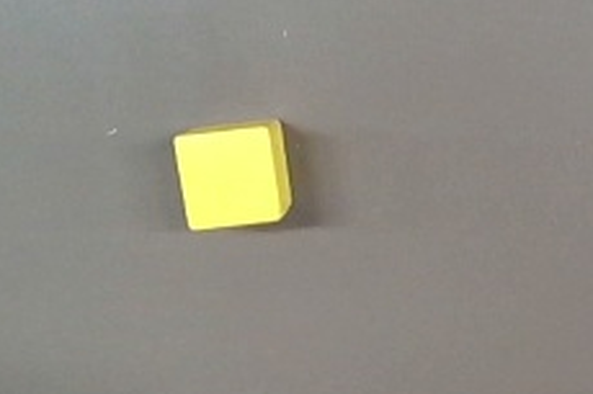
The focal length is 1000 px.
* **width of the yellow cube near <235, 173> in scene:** 5.5 cm.
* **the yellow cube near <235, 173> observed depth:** 51.8 cm.
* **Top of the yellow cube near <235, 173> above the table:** 4.3 cm.
